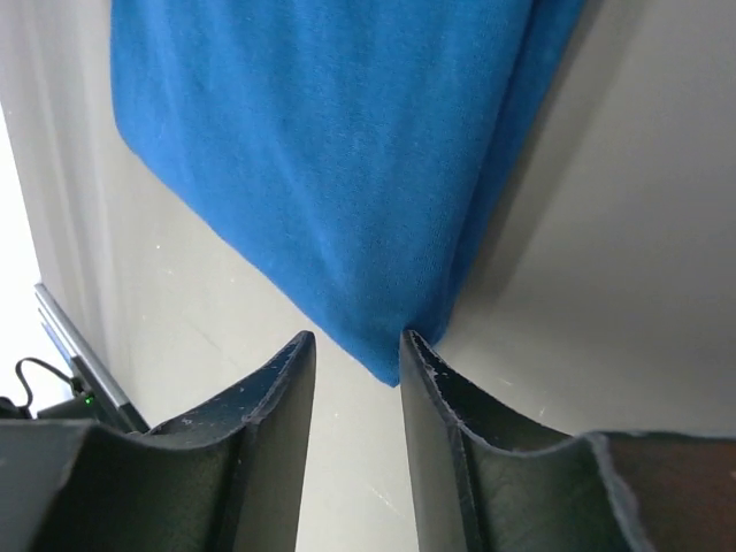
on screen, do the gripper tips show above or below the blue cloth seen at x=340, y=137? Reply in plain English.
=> In the photo, the gripper tips are below the blue cloth seen at x=340, y=137.
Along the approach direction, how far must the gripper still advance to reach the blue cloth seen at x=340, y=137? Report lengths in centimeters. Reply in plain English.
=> 4.3 centimetres.
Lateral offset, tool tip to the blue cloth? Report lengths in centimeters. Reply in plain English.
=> It comes to 0.5 centimetres to the left.
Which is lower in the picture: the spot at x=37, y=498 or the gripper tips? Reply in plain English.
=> In the picture, the spot at x=37, y=498 appears lower than the gripper tips.
